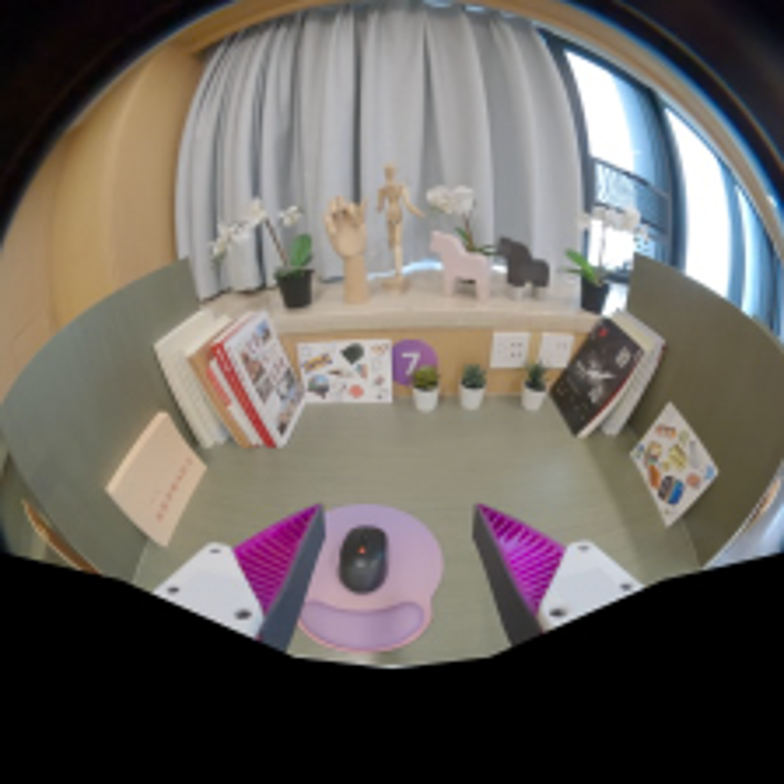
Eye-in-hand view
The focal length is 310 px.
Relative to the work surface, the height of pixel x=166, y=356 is 24 centimetres.
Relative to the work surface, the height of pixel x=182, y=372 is 19 centimetres.
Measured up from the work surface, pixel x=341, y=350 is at 13 centimetres.
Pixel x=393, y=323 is 19 centimetres above the work surface.
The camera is 42 centimetres above the work surface.
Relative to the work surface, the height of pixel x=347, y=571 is 4 centimetres.
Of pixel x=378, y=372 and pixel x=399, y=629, pixel x=378, y=372 is higher.
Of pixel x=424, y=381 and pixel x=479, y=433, pixel x=479, y=433 is lower.
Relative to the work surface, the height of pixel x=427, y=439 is 0 centimetres.
